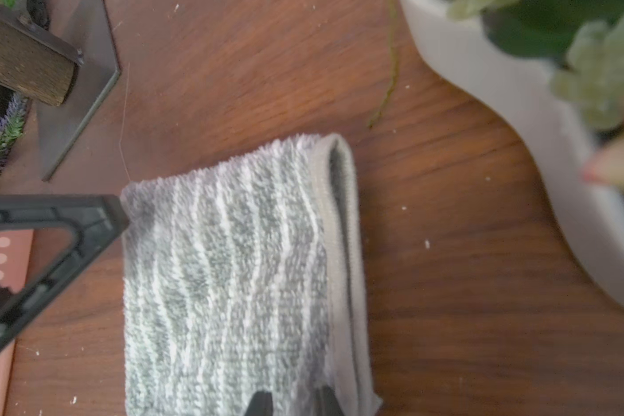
(1) How far apart sideways are the gripper tips and the potted succulent, and in what direction? Reply in plain English.
Solution: The sideways correction needed to align the end effector with the potted succulent is 0.055 meters to the right.
(2) How far apart sideways are the gripper tips and the cloth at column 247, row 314, and in what direction? Reply in plain English.
Solution: The sideways correction needed to align the end effector with the cloth is 0.013 meters to the left.
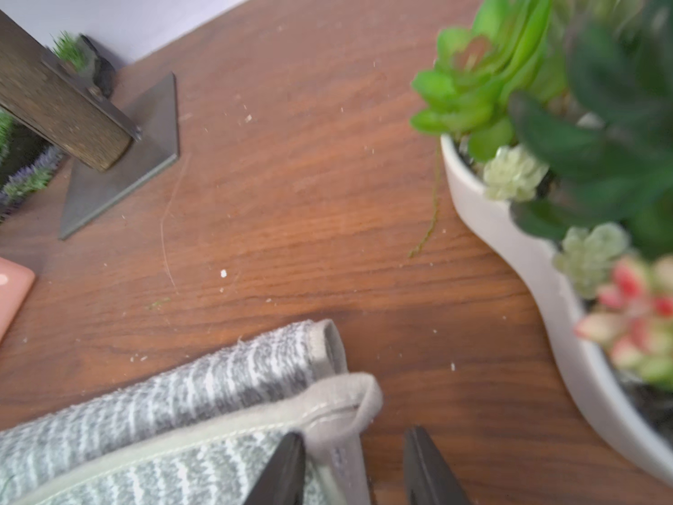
(3) How far apart sideways are the gripper tips and the potted succulent at column 661, row 363, and in what direction? Reply in plain English.
Solution: The sideways correction needed to align the end effector with the potted succulent at column 661, row 363 is 0.052 meters to the right.
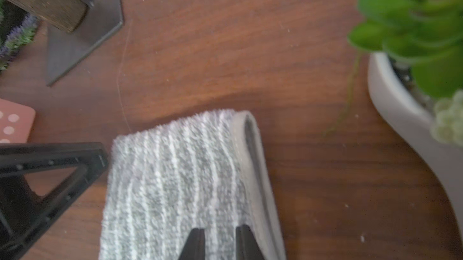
(4) How far apart sideways are the gripper tips and the potted succulent, and in what direction? Reply in plain English.
Solution: The sideways correction needed to align the end effector with the potted succulent is 0.070 meters to the right.
